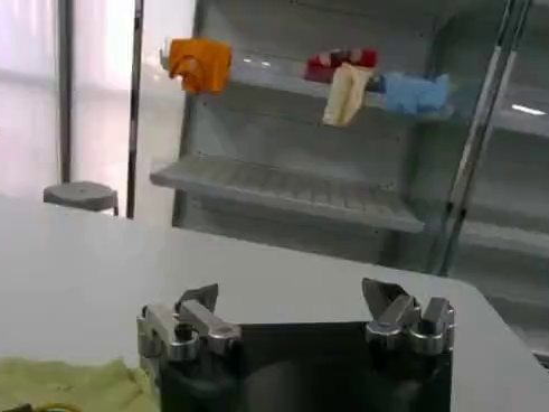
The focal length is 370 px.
Give me the range from the camera to point x=346, y=282.
A. 31.0 cm B. 16.7 cm C. 57.4 cm
C. 57.4 cm
Is the distance from the camera to point x=287, y=160 smaller than the distance from the camera to point x=499, y=71?
A. Yes B. No
B. No
Estimate depth: the green T-shirt @ x=24, y=383.
A. 53.7 cm B. 31.1 cm
B. 31.1 cm
i need the depth for point x=513, y=303
A. 288.2 cm B. 572.2 cm C. 73.1 cm D. 145.1 cm
D. 145.1 cm
Along the optical axis, what's the offset from point x=509, y=353 to point x=293, y=243?
A. 51.7 cm B. 110.8 cm C. 237.3 cm D. 508.3 cm
B. 110.8 cm
I'd like the distance from the camera to point x=84, y=156.
A. 397.1 cm B. 837.3 cm C. 188.3 cm D. 89.3 cm
C. 188.3 cm
I need the actual distance from point x=293, y=243 to the green T-shirt @ x=24, y=383, not the on-screen one.
A. 221.0 cm B. 129.2 cm C. 378.1 cm
B. 129.2 cm
